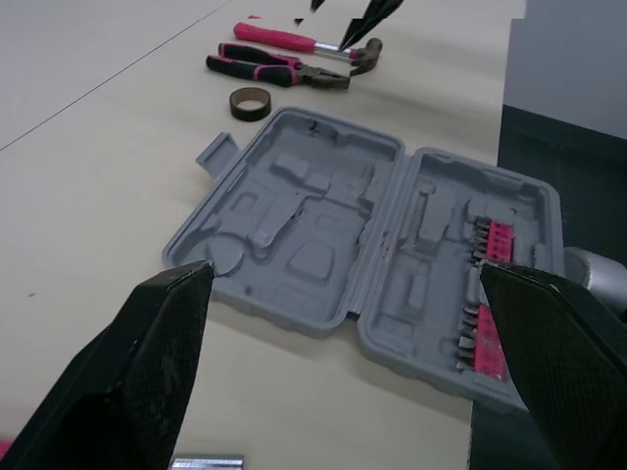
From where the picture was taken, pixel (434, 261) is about 10.5 inches away.
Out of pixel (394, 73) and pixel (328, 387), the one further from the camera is pixel (394, 73).
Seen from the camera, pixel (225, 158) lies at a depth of 11.5 inches.
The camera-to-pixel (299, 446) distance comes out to 7.6 inches.
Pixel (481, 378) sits 8.1 inches from the camera.
